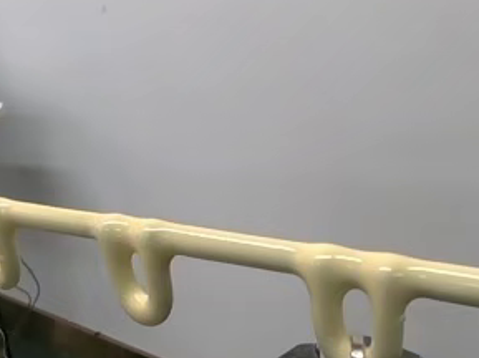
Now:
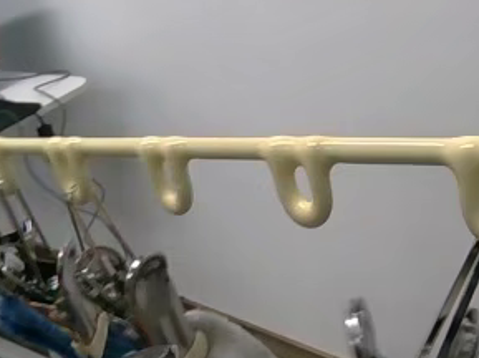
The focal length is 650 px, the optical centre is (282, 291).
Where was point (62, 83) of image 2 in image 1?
out of view
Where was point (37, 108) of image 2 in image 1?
out of view
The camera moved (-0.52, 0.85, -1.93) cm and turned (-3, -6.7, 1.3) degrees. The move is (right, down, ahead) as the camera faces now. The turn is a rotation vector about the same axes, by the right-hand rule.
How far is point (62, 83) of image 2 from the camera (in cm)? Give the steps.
In image 1: out of view, so can't triangulate
Depth: about 114.4 cm
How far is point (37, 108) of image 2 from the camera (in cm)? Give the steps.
In image 1: out of view, so can't triangulate
Depth: about 105.7 cm
